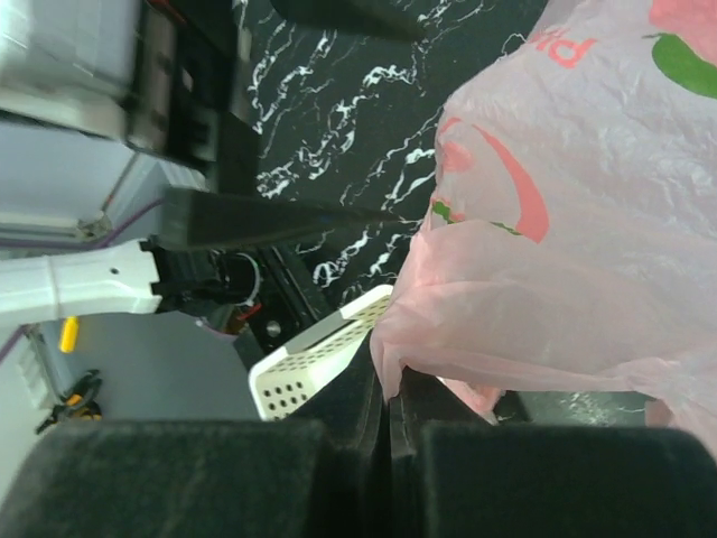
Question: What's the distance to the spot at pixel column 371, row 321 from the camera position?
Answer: Approximately 48.8cm.

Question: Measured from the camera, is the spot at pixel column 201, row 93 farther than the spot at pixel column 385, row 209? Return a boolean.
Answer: False

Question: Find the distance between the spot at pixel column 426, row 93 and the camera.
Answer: Approximately 49.6cm.

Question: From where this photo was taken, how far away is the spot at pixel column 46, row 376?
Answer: Approximately 92.9cm.

